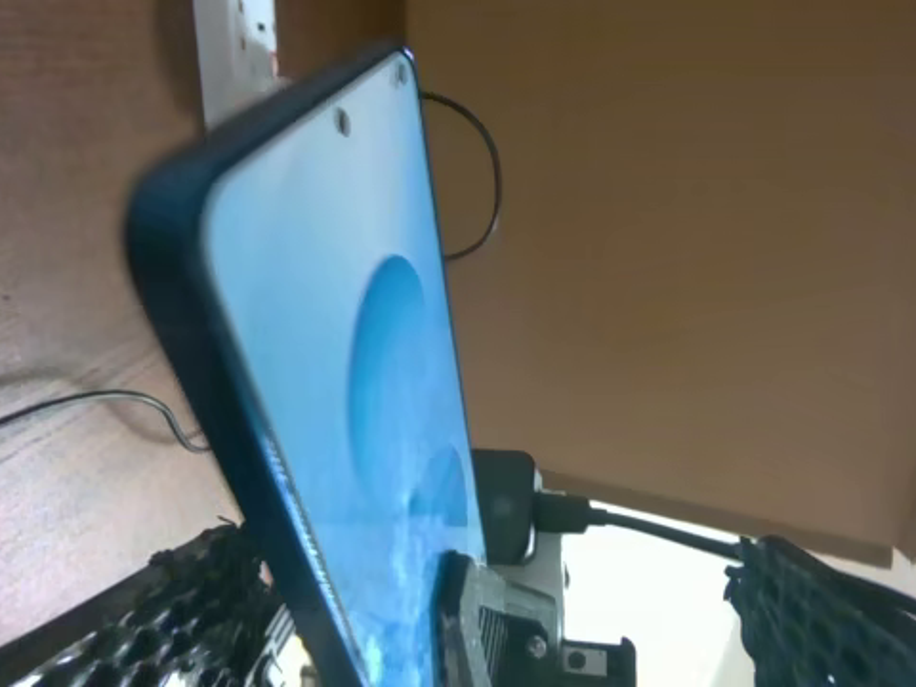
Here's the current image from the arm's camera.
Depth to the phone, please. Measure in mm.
64 millimeters

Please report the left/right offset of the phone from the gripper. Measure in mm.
Left by 22 millimeters

